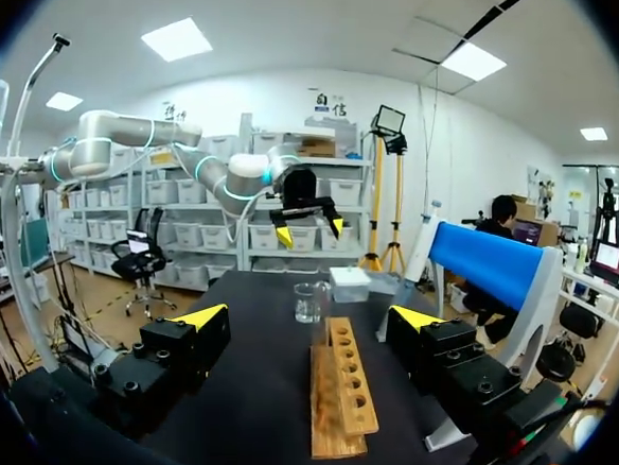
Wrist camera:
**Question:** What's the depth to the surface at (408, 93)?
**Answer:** 224 cm.

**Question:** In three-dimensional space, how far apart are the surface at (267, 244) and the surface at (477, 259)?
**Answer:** 188 cm.

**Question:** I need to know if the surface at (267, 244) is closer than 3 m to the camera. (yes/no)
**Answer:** Yes.

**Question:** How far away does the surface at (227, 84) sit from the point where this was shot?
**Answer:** 220 cm.

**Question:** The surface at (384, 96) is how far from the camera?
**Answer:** 225 cm.

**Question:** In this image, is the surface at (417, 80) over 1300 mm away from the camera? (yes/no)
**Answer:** Yes.

